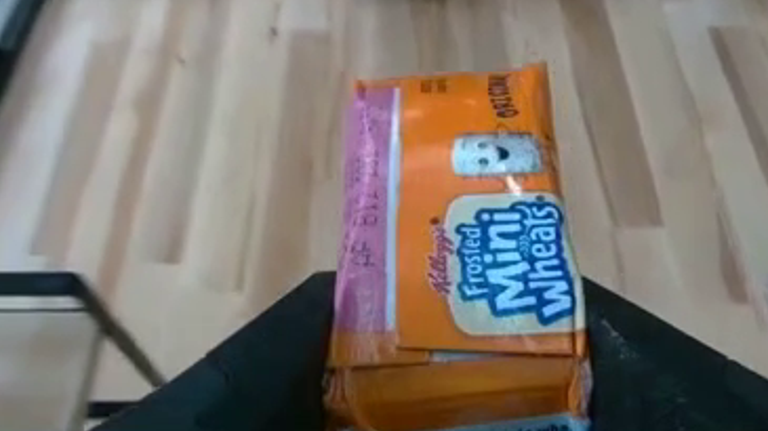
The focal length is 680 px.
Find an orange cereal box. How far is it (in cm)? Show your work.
Location: (459, 366)
Opposite edges: (337, 311), (581, 311)
Apparent size = 581 - 337 = 244 px
True size ≈ 3.2 cm
Distance from the camera = focal length · true size / apparent size = 680 · 3.2 / 244 = 8.9 cm
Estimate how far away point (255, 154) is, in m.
0.55
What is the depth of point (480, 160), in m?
0.10
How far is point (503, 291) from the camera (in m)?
0.09
